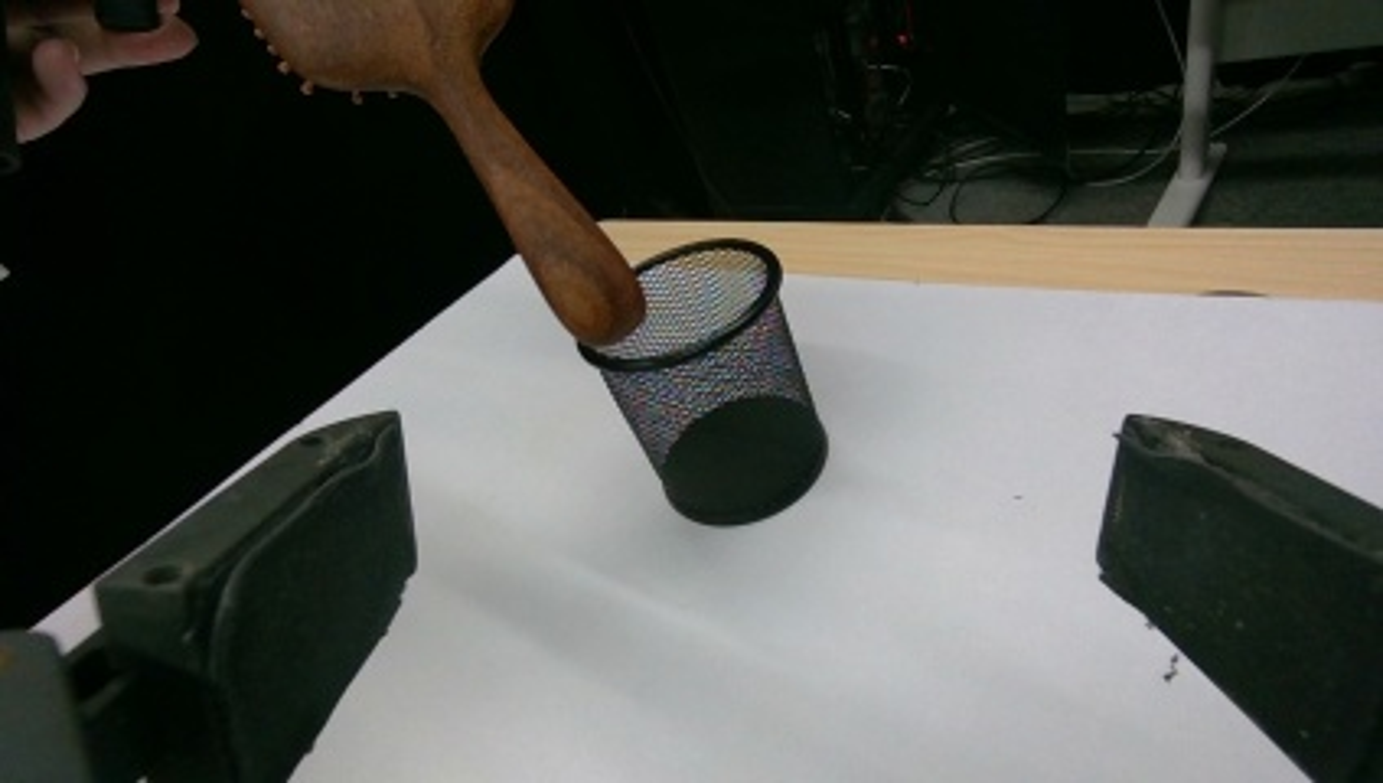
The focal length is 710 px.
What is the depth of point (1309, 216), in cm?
130.3
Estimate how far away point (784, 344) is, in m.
0.290
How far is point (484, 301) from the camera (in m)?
0.608
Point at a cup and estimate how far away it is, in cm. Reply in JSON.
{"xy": [715, 383], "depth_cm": 27.2}
